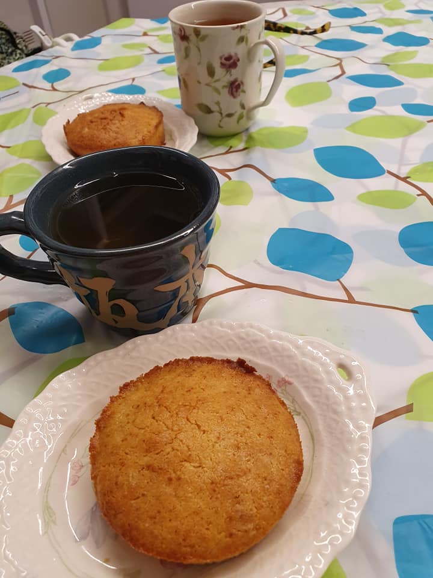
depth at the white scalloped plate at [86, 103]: 61 cm
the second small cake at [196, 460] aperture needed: 11 cm
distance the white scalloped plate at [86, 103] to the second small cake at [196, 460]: 40 cm
